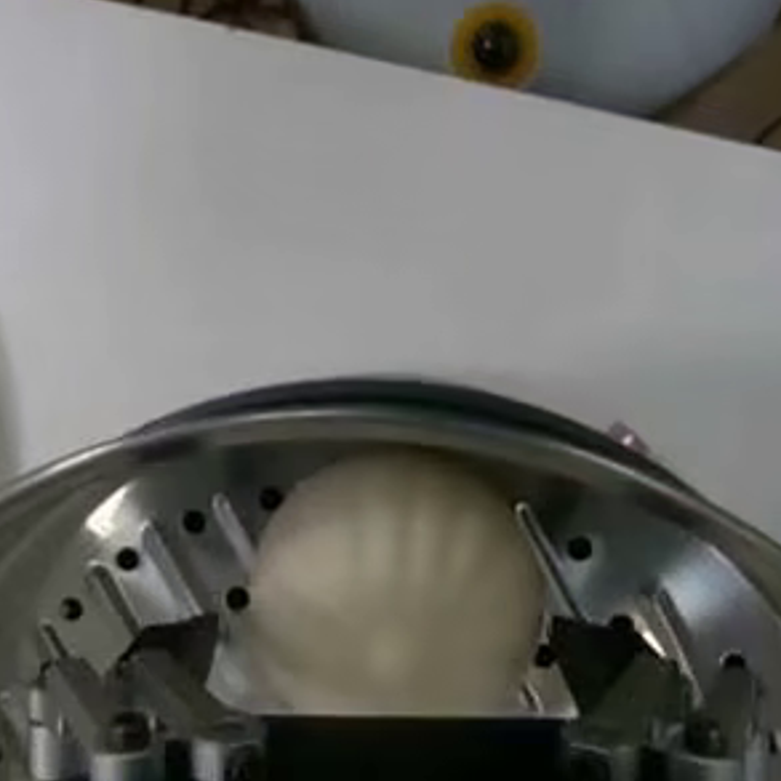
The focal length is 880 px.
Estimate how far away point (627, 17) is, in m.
0.84
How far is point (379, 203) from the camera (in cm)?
37.7
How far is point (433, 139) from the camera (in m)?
0.37
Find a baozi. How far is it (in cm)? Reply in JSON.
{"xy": [385, 587], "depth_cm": 19.8}
